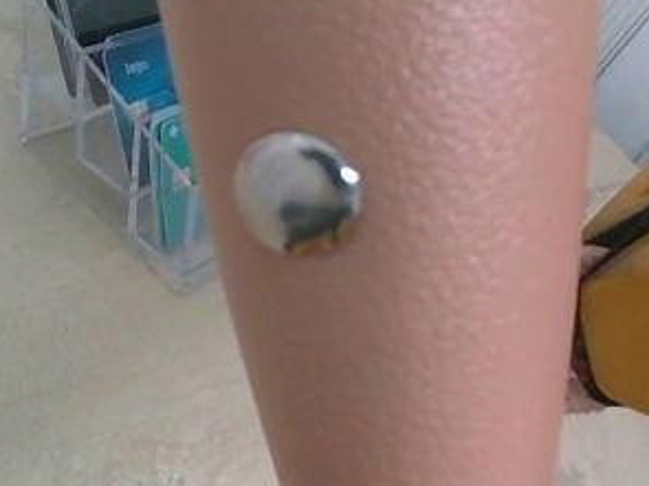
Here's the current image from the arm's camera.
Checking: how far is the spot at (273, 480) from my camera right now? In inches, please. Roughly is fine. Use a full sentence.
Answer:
The spot at (273, 480) appears at a camera distance of 13in.
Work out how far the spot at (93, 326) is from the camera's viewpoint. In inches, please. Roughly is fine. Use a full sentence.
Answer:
The distance between the lens and the spot at (93, 326) is 13in.
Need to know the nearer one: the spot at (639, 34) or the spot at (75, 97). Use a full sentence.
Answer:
In the comparison between the spot at (639, 34) and the spot at (75, 97), the closer to the camera is the spot at (75, 97).
